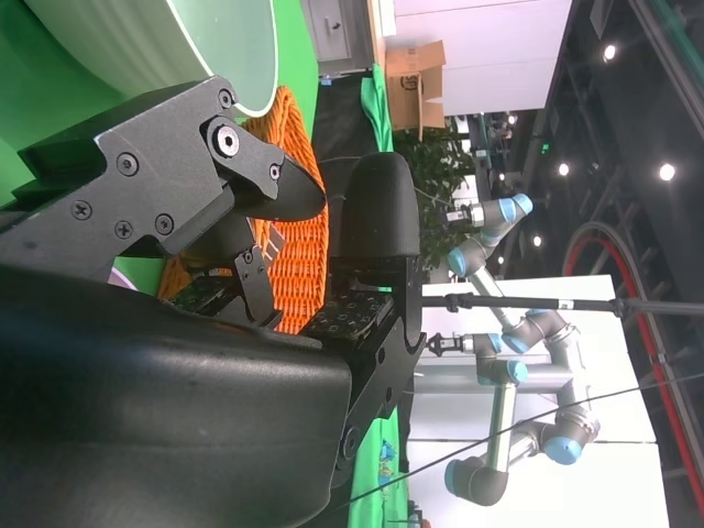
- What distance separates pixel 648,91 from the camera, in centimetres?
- 386.2cm
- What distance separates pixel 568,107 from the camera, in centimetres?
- 543.7cm
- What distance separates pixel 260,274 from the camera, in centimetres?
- 18.6cm
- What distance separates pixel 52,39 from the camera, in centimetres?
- 23.7cm
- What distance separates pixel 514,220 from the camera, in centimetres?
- 135.0cm
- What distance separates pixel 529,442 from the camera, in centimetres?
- 160.5cm
